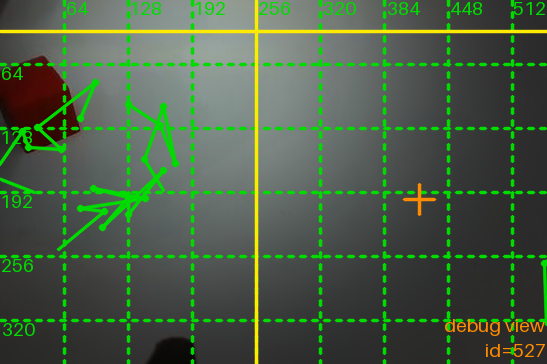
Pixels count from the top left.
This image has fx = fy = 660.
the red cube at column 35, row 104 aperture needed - 58 millimeters.
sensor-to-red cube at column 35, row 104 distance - 515 millimeters.
